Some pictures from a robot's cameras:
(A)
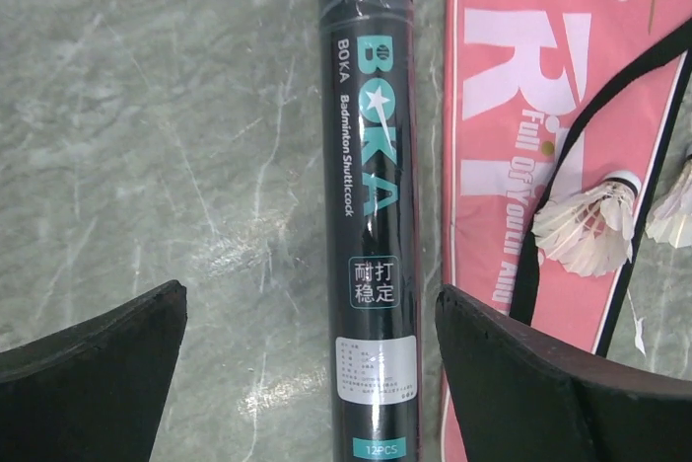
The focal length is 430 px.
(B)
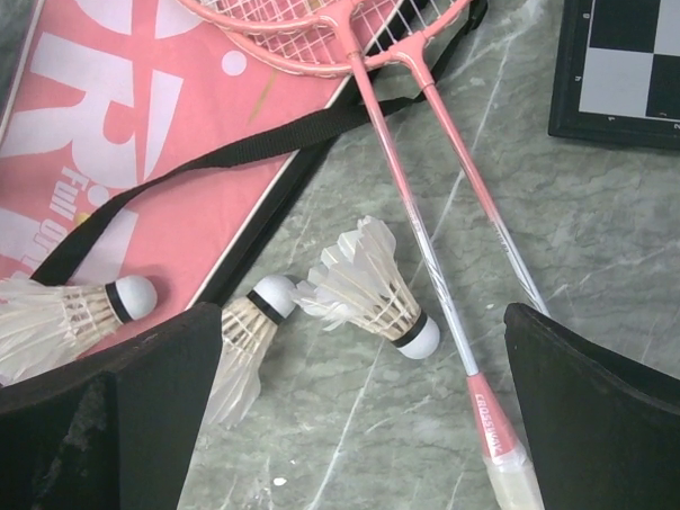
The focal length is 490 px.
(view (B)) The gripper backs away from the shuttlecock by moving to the right.
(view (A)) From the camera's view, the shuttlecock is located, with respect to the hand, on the right.
